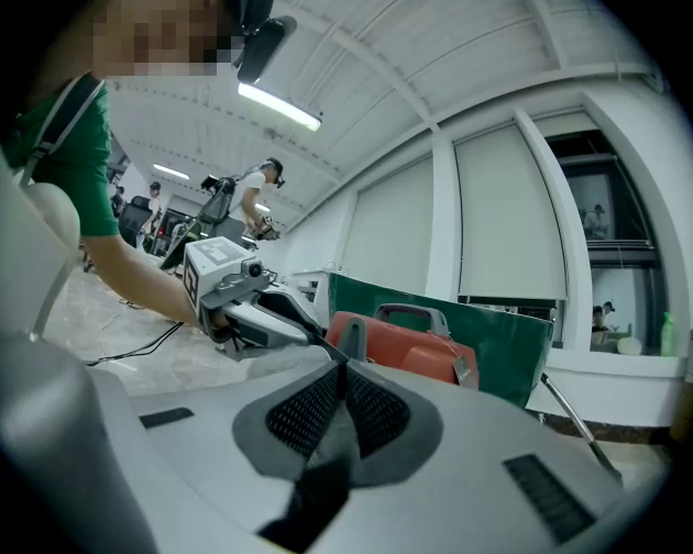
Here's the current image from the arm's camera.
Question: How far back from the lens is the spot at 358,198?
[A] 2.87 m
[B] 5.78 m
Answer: A

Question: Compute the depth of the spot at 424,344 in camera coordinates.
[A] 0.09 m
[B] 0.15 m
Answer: B

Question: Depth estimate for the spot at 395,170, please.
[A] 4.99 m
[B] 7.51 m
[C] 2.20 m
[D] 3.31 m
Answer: C

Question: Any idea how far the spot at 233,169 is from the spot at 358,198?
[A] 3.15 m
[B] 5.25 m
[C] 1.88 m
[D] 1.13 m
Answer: A

